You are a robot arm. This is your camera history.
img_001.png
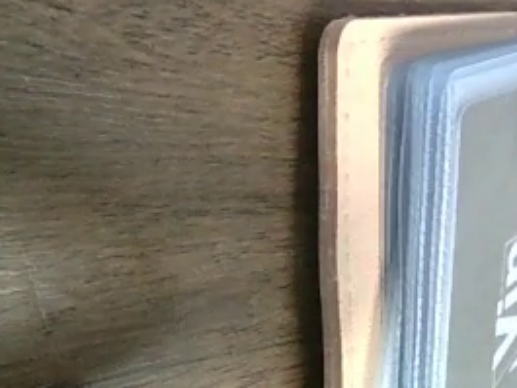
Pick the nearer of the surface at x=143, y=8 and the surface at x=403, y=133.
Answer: The surface at x=143, y=8 is nearer the lens.
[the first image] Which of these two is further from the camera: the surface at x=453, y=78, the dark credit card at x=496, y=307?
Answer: Looks like the dark credit card at x=496, y=307.
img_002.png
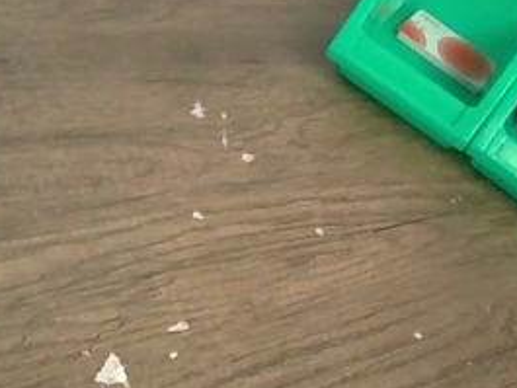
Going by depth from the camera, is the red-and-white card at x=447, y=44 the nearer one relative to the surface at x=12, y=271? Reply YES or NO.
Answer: NO
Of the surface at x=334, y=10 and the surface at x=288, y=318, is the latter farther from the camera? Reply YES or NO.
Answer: NO
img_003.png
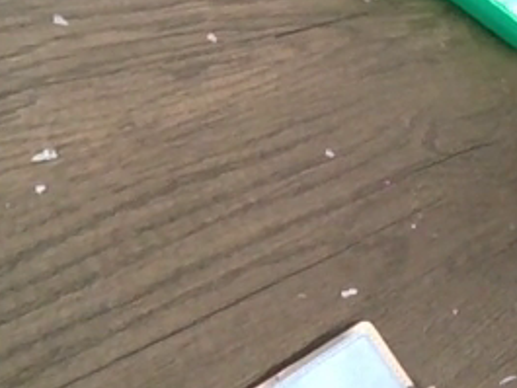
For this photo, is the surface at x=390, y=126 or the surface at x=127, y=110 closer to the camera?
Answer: That's the surface at x=127, y=110.
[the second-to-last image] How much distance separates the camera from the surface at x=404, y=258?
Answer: Its depth is about 474 millimeters.
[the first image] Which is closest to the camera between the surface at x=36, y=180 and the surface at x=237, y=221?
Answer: The surface at x=36, y=180 is nearer the lens.
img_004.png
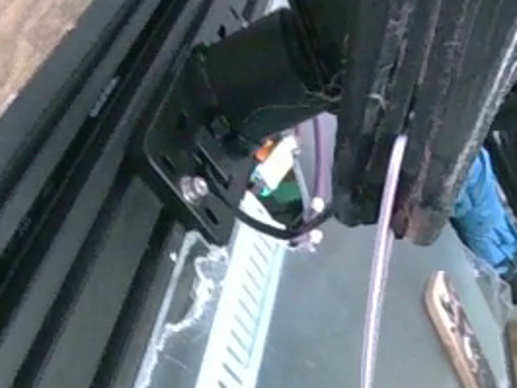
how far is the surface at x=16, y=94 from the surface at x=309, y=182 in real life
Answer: About 244 millimeters apart.
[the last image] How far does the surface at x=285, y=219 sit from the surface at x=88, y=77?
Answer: approx 160 millimeters
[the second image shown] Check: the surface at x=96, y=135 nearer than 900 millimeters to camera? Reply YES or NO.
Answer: YES
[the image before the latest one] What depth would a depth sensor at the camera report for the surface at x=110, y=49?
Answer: The camera is 376 millimeters from the surface at x=110, y=49.
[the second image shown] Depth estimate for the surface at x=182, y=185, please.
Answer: Somewhere near 450 millimeters.
